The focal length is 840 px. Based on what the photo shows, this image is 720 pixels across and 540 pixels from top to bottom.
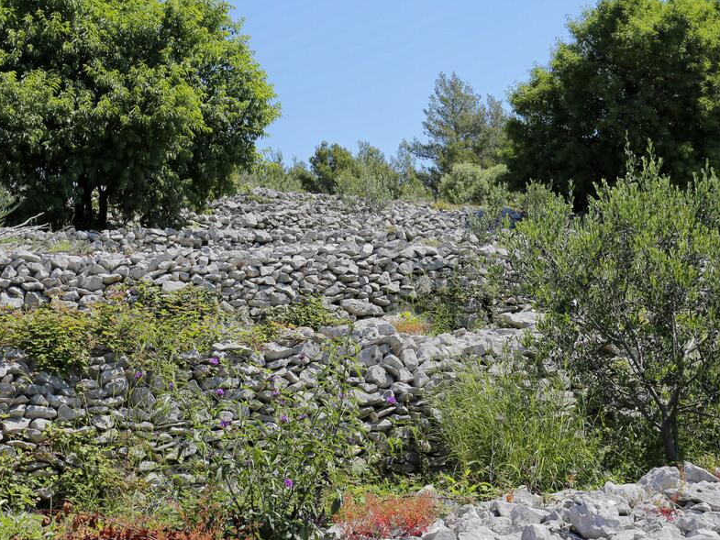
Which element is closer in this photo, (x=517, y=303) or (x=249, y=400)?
(x=249, y=400)

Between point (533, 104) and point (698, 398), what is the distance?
1256cm

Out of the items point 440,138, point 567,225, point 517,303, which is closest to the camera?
point 567,225

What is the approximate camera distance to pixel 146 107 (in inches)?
529

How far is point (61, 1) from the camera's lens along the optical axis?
546 inches

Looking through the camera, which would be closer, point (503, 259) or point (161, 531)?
point (161, 531)

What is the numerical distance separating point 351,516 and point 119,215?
40.0ft

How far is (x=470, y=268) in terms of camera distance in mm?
9319

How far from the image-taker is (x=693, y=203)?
609 cm

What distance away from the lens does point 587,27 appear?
675 inches

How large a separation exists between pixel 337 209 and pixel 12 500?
13.2 meters

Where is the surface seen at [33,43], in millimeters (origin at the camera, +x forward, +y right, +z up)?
(13799, -5361, 3723)

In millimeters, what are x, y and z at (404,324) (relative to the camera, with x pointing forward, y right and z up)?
(8319, 446, -534)

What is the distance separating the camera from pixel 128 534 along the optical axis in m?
4.01

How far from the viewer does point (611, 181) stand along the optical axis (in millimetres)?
16834

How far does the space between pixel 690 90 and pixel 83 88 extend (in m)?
11.0

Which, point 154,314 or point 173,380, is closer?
point 173,380

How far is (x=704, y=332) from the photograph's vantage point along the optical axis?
5722 millimetres

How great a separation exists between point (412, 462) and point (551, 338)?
1.35 metres

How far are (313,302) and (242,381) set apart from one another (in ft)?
7.72

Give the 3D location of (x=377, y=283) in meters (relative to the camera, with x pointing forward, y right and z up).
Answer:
(9.27, 0.19, -0.15)

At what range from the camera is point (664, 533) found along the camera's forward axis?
155 inches

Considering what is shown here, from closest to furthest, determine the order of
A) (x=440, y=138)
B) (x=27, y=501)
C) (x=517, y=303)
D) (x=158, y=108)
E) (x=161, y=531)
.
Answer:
(x=161, y=531)
(x=27, y=501)
(x=517, y=303)
(x=158, y=108)
(x=440, y=138)
